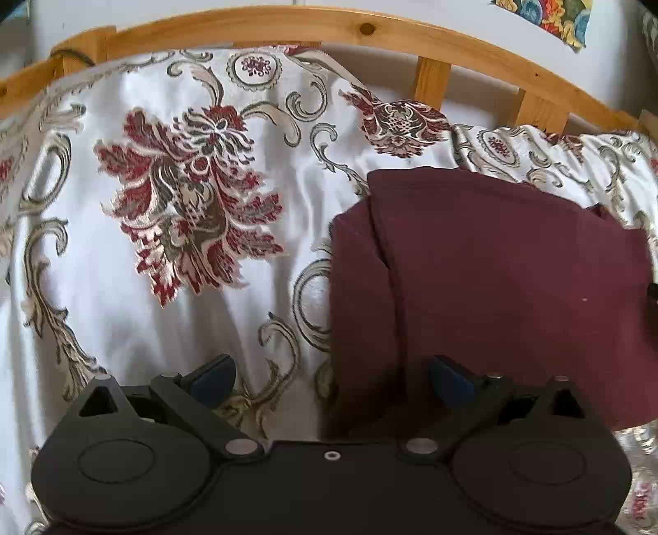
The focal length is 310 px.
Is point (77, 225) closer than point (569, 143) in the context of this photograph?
Yes

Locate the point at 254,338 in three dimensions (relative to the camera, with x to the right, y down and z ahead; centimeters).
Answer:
(-4.8, 3.3, 18.3)

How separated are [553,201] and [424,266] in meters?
0.215

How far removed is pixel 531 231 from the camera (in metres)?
0.253

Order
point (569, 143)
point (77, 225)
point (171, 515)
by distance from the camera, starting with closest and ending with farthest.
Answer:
point (171, 515), point (77, 225), point (569, 143)

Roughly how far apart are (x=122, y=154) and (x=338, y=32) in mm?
319

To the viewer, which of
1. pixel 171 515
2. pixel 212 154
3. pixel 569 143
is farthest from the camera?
pixel 569 143

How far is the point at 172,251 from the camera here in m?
0.163

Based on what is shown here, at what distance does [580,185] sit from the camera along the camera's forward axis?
1.009 feet

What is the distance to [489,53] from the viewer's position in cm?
31.4

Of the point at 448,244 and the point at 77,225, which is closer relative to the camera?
the point at 77,225

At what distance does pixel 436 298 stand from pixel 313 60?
1.120 feet

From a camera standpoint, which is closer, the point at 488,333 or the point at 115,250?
the point at 115,250

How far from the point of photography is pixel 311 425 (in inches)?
6.39

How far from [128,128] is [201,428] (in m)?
0.218

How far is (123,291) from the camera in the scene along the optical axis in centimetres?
14.9

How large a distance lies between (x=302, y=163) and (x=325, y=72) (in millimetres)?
155

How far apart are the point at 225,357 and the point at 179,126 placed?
197 mm

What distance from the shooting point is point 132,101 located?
18.0 cm

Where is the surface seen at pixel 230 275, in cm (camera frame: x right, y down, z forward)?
(-6.9, -0.6, 20.0)

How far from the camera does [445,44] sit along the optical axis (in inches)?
12.27

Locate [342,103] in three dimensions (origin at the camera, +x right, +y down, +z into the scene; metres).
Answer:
(0.011, -0.216, 0.324)

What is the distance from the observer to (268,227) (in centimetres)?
23.1
